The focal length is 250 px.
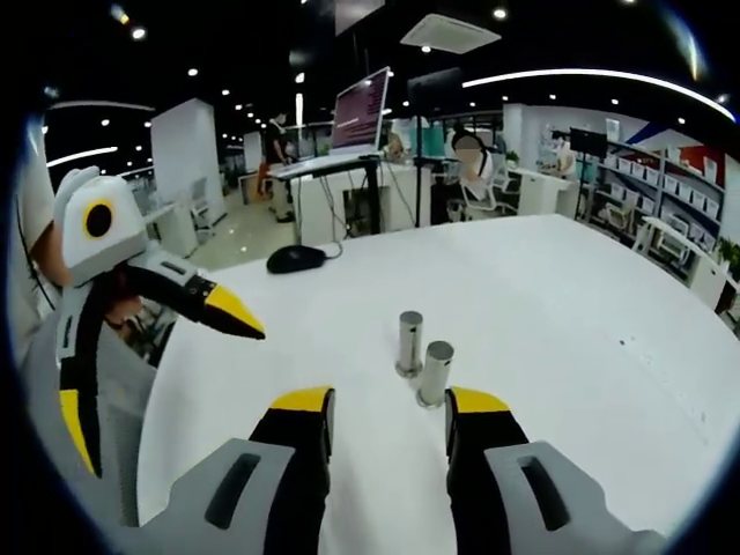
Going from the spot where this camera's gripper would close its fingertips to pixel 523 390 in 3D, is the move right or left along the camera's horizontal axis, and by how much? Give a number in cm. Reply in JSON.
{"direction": "right", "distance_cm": 13.0}

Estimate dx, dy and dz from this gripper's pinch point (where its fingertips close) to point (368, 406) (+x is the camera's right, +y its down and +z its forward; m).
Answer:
(-0.016, 0.044, 0.066)

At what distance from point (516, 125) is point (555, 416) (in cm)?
630.9

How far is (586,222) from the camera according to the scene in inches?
110.69

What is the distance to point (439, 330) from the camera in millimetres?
273

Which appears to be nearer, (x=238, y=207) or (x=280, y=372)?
(x=280, y=372)

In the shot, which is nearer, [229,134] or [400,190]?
[400,190]

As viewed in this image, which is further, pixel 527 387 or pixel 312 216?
pixel 312 216

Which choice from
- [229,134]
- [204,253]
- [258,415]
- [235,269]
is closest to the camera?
[258,415]

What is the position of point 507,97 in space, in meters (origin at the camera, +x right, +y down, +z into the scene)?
(2.949, -4.380, 3.995)

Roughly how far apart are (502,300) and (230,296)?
32.2 cm

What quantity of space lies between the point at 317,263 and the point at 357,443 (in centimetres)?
31.3

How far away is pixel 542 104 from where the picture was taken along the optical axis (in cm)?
354.0

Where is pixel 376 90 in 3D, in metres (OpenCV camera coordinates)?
(-0.015, -0.490, 0.485)

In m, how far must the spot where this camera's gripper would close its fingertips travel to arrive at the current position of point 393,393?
0.086

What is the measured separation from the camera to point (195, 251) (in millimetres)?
2630

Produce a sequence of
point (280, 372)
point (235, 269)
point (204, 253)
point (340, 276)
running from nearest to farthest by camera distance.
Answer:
point (280, 372) → point (340, 276) → point (235, 269) → point (204, 253)

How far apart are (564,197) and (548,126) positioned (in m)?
2.582

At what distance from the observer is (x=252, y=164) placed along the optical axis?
15.052 ft

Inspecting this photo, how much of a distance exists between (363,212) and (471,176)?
1.178m

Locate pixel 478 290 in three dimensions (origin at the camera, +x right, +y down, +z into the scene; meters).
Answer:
(0.139, 0.012, 0.338)

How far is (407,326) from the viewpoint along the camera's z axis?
0.191 metres

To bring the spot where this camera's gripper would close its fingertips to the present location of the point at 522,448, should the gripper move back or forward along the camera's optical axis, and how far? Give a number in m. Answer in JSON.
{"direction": "back", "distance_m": 0.076}

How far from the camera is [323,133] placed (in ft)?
15.201

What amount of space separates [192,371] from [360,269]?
29.8cm

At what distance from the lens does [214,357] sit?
0.232m

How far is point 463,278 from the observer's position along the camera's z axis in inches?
14.61
